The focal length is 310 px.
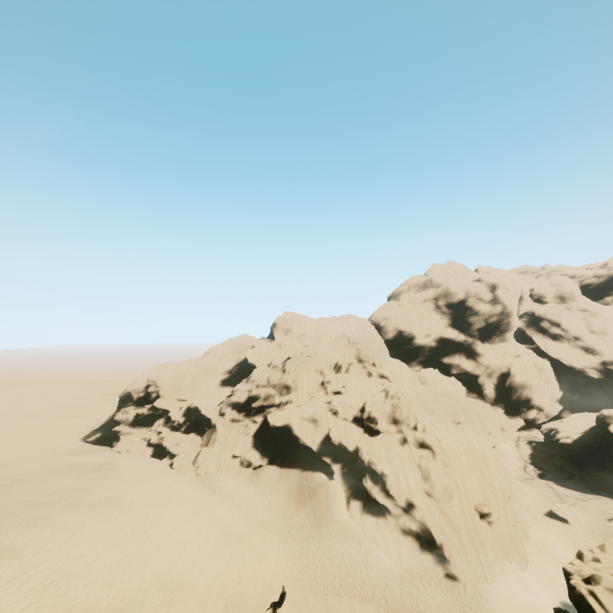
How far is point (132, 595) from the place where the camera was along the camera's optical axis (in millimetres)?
20969

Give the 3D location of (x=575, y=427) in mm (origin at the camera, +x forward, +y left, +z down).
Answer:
(55125, -48321, 21792)

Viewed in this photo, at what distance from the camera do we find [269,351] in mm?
68125

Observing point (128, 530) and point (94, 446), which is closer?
point (128, 530)

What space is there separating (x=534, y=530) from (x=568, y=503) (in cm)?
1156

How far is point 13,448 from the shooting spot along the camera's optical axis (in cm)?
6512

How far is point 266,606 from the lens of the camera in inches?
886

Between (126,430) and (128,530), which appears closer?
(128,530)

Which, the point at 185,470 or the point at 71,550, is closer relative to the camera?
the point at 71,550

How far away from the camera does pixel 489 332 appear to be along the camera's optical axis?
78.8 meters

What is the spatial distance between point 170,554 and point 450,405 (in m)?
45.4

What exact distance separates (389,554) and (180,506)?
23093 millimetres

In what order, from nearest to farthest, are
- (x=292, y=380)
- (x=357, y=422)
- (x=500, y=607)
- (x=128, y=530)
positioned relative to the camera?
1. (x=500, y=607)
2. (x=128, y=530)
3. (x=357, y=422)
4. (x=292, y=380)

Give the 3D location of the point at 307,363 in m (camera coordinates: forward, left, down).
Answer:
(57.97, -0.27, 10.78)

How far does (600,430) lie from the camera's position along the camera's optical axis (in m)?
49.2

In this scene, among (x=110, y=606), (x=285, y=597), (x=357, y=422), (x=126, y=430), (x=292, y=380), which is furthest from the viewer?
(x=126, y=430)

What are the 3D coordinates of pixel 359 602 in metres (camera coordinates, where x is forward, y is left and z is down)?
(19.33, -3.35, 18.69)

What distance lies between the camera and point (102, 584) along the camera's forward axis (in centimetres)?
2138

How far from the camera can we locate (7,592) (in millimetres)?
19734

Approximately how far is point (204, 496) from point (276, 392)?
19.6m

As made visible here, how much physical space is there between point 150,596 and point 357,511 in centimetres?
2121

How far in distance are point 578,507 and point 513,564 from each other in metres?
22.5

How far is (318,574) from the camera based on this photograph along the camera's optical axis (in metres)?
27.1
